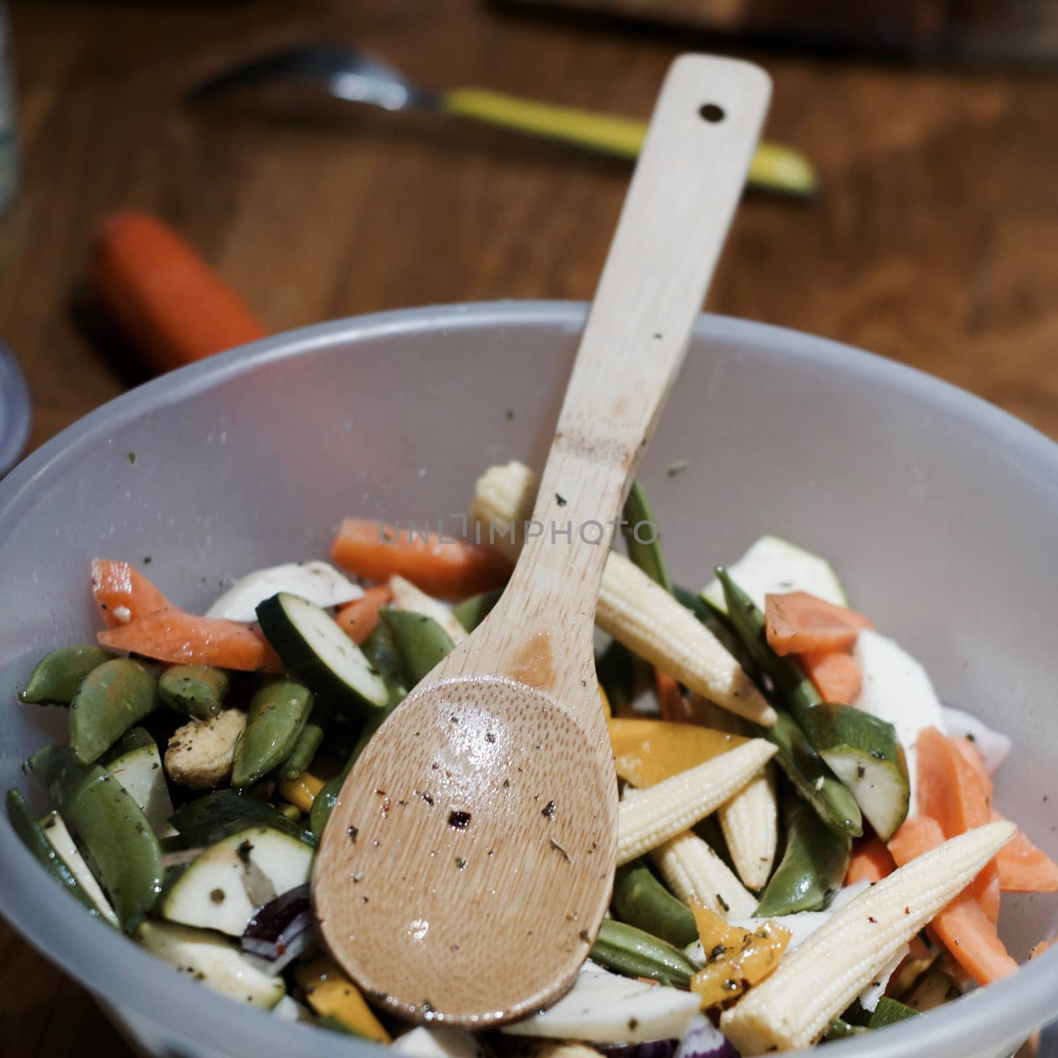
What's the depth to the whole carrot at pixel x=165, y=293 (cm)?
approx. 61 cm
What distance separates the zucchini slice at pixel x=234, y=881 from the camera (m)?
approx. 0.40 m
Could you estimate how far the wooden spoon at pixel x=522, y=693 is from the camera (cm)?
approx. 43 cm
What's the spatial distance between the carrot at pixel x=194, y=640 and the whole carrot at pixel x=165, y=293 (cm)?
approx. 19 cm
